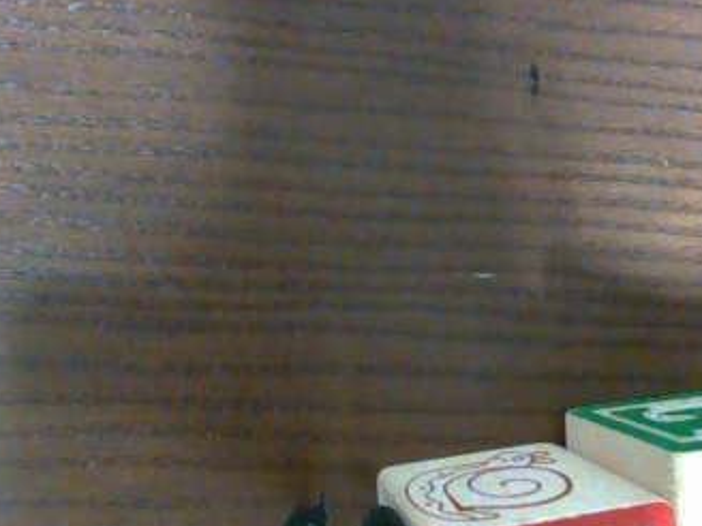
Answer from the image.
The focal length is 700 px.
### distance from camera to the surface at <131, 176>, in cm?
10 centimeters

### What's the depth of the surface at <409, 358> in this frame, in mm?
105 millimeters

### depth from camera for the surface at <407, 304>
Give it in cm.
11 centimeters

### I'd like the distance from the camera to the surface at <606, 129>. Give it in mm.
112 millimeters

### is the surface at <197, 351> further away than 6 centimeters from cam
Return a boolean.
true

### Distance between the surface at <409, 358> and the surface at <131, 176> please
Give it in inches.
2 inches

